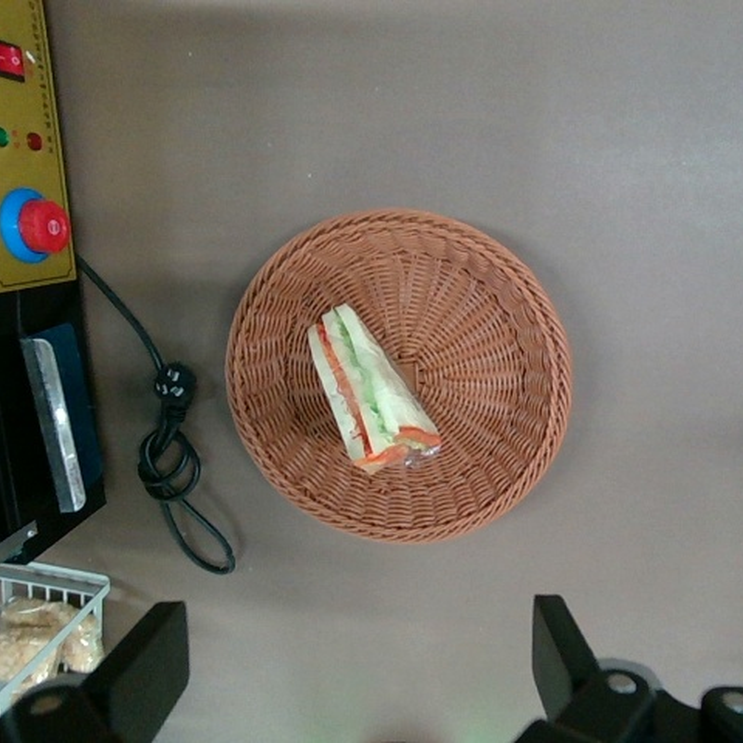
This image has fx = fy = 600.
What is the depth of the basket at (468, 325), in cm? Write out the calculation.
Physical size ≈ 29.0 cm
Opposite edges: (226, 376), (570, 376)
Size in pixels = 570 − 226 = 344 px
Distance from the camera = focal length × physical size ÷ size in pixels = 600 × 29.0 ÷ 344 = 50.6 cm
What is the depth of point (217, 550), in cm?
62.4
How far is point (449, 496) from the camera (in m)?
0.56
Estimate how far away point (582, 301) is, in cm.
52.9
